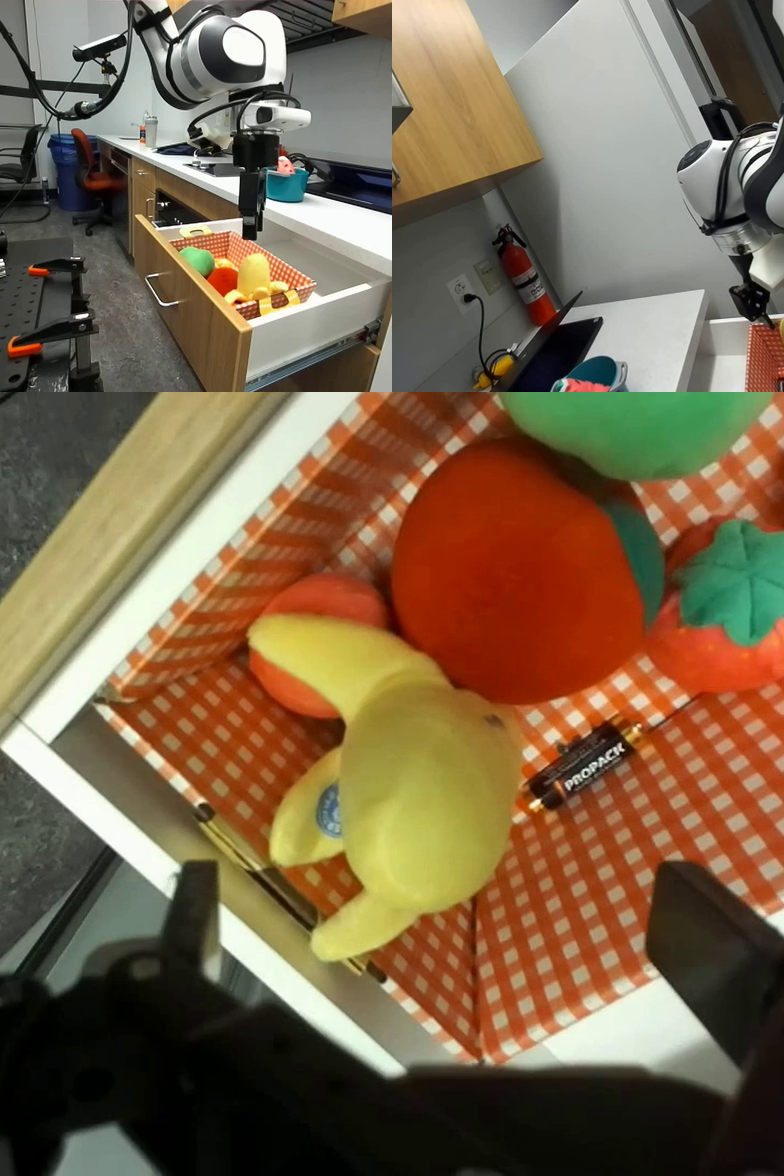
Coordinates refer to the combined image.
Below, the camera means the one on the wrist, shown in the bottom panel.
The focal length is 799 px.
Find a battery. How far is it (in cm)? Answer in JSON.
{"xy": [584, 762], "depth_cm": 31.1}
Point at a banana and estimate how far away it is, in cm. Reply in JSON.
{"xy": [426, 795], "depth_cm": 20.2}
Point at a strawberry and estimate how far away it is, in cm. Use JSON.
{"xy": [735, 609], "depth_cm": 24.6}
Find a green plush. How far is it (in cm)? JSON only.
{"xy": [644, 424], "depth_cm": 18.8}
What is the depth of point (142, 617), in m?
0.23
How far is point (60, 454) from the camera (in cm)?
102.2
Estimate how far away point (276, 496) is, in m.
0.21
